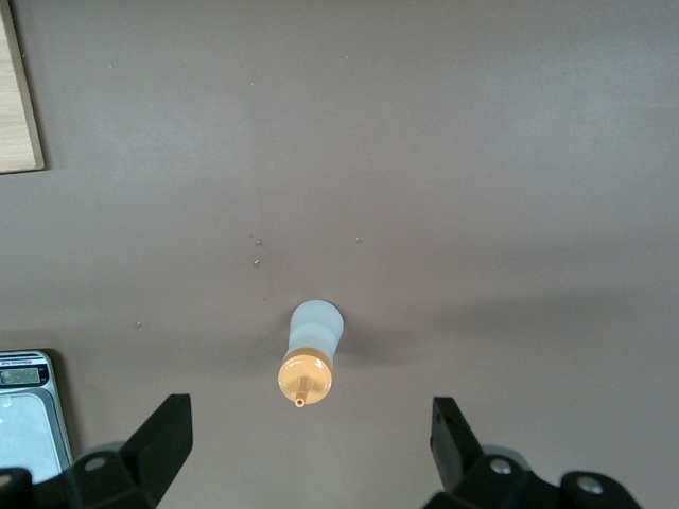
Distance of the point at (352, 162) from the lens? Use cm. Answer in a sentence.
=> From the viewpoint of this photo, the point at (352, 162) is 51.7 cm away.
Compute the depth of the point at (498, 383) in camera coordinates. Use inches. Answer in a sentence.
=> The point at (498, 383) appears at a camera distance of 22.5 in.
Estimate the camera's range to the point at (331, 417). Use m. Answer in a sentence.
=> Along the camera's viewing axis, the point at (331, 417) is 0.587 m out.
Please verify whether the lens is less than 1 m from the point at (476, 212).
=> yep
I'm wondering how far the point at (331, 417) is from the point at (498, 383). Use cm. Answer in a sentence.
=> The distance of the point at (498, 383) from the point at (331, 417) is about 24.0 cm.
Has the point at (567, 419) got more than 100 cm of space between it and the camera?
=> nope
